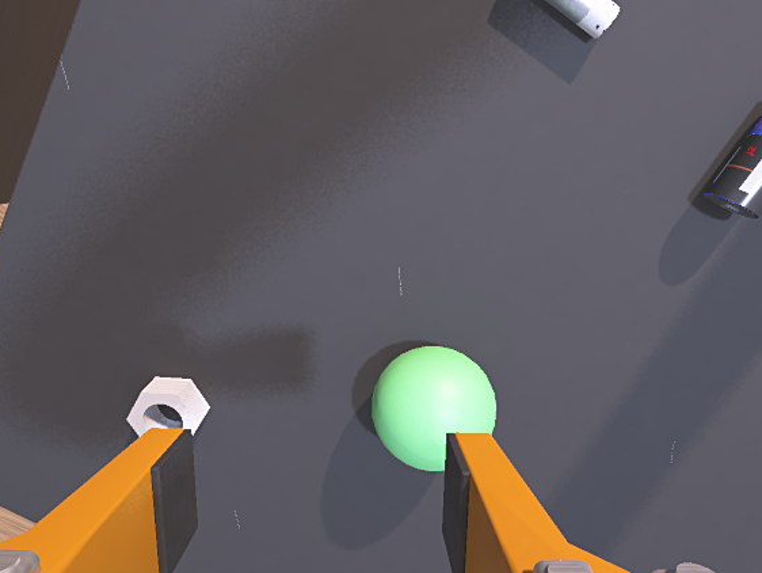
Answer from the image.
<question>Need to know: does aligning with the nut require a leftward move of the jaws?</question>
<answer>Yes.</answer>
<question>How far must the fingertips go to be at the battery seen at [757, 166]? In mm, please.</question>
<answer>Approximately 254 millimeters.</answer>
<question>Fingertips to the ball: how far? In mm, please.</question>
<answer>Approximately 139 millimeters.</answer>
